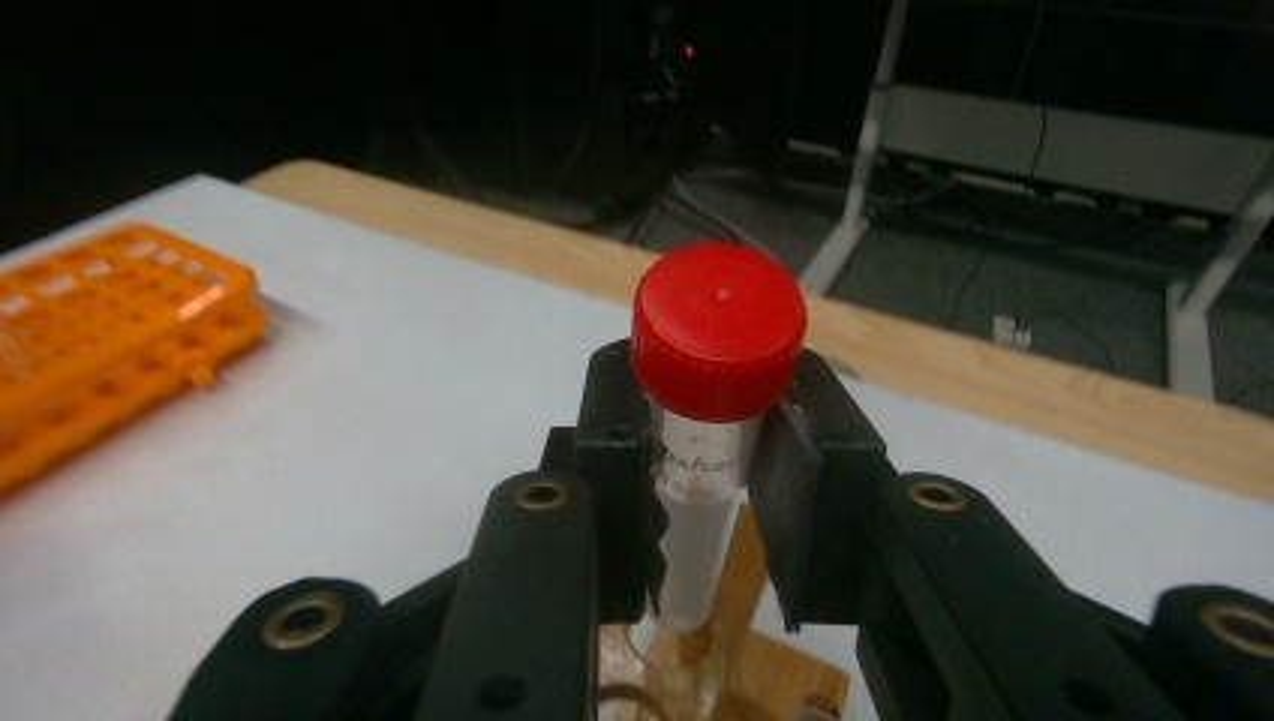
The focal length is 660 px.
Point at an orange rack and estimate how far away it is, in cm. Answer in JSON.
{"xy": [130, 310], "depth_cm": 33.4}
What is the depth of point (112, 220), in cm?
50.7
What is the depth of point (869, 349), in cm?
41.5
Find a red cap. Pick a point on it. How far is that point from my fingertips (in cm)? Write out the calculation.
Where the fingertips would meet: pixel (687, 397), depth ≈ 11.2 cm
Red cap: pixel (719, 307), depth ≈ 6.8 cm
Forward = object depth - fingertip depth = 6.8 - 11.2 = -4.4 cm
Right of the fingertips ≈ 0.0 cm
Down from the fingertips ≈ -1.2 cm
Distance = √(forward² + right² + down²) = √((-4.4)² + 0.0² + (-1.2)²) = 4.6 cm
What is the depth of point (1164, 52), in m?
1.441
